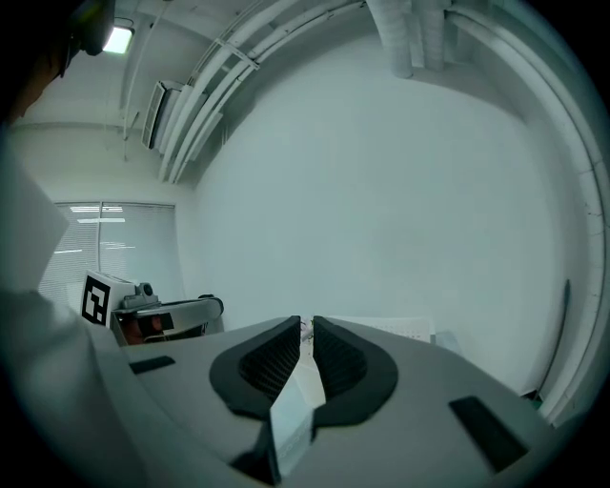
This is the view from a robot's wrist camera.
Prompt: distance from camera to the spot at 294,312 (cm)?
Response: 83.6 cm, roughly.

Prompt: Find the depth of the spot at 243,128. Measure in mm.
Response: 1089 mm from the camera.

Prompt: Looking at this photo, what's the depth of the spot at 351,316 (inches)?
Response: It's roughly 25.2 in from the lens.

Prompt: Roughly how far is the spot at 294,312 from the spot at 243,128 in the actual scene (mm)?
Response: Around 1619 mm, point to point.

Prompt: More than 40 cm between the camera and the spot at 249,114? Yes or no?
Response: Yes

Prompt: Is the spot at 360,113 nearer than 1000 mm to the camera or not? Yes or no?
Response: Yes

